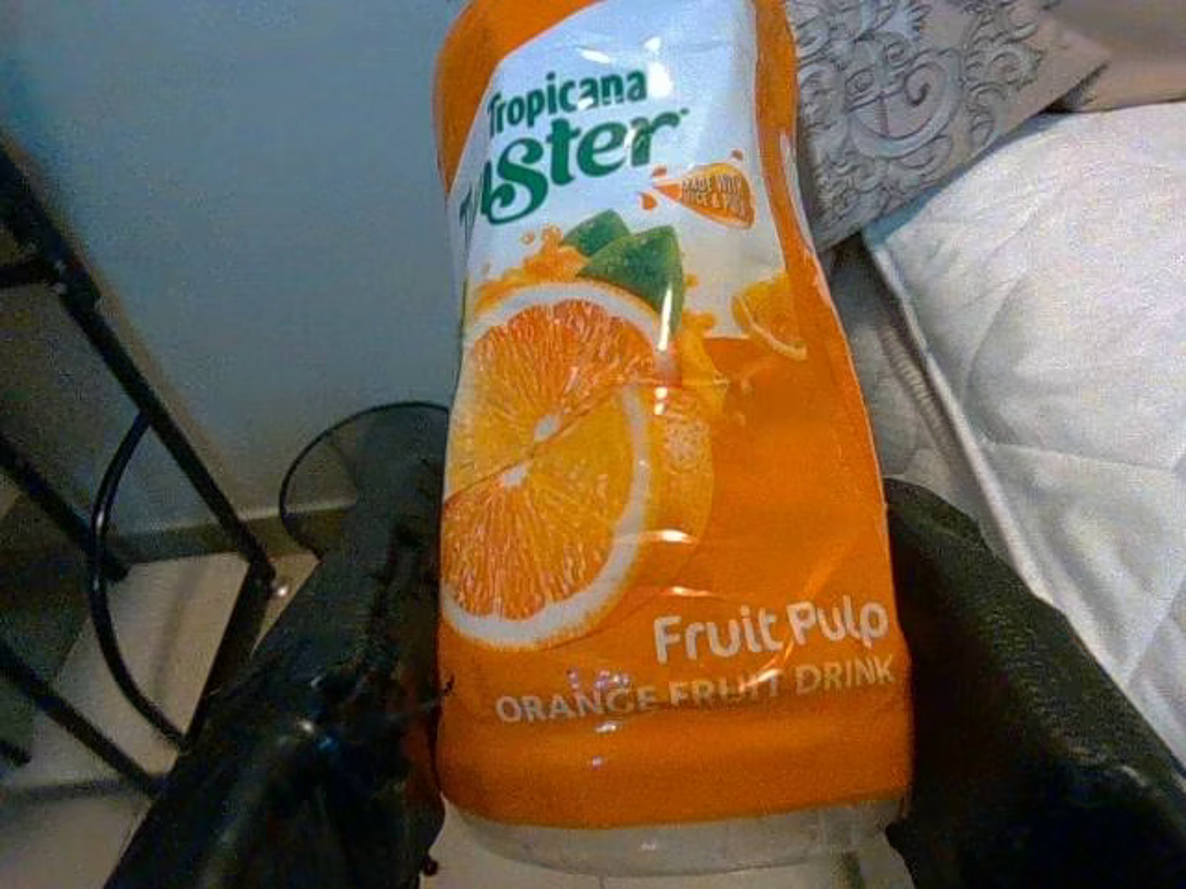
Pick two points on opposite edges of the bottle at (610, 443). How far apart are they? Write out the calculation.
Physical size ≈ 4.2 cm
Edges: (447, 444), (873, 442)
Size in the image = √((873 - 447)² + (444 - 442)²) = 426 px
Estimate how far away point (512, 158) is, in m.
0.082
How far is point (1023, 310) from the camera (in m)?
0.429
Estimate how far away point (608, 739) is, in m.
0.061
